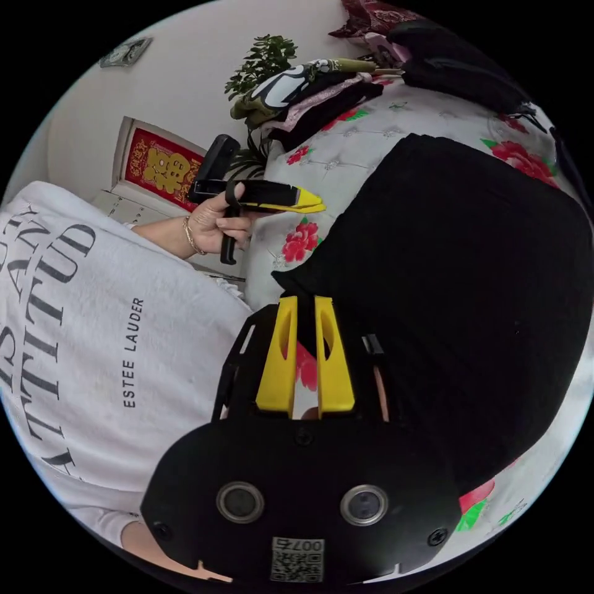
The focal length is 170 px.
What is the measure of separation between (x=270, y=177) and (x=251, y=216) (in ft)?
1.032

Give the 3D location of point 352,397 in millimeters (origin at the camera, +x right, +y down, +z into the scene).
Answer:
(21, 37, 60)

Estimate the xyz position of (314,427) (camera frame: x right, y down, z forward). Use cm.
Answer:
(0.5, 3.9, 4.7)

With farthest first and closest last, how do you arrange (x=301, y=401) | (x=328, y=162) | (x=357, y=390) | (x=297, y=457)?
(x=328, y=162) > (x=301, y=401) > (x=357, y=390) > (x=297, y=457)

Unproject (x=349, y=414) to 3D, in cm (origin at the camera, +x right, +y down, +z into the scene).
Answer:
(2.0, 4.3, 5.7)

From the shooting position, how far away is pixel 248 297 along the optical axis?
0.331m

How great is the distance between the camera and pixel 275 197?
0.200 m

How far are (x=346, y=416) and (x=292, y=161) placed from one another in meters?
0.534

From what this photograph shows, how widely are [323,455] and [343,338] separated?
0.058 m

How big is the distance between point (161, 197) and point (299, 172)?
1546mm

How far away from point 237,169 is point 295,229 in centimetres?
122.9

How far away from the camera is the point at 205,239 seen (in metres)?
0.244

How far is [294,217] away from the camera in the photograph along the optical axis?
0.296m

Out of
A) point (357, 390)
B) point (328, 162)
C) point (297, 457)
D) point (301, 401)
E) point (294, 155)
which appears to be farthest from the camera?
point (294, 155)

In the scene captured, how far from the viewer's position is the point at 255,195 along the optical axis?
0.200 m

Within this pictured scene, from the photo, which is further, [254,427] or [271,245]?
[271,245]

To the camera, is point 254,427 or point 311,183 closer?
point 254,427

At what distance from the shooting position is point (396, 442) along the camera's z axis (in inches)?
1.54

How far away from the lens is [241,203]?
206 millimetres

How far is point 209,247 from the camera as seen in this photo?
0.251 m

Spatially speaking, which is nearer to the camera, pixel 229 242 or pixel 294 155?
pixel 229 242

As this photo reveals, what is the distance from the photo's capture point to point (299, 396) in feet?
0.675

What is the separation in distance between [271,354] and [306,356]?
0.143 meters
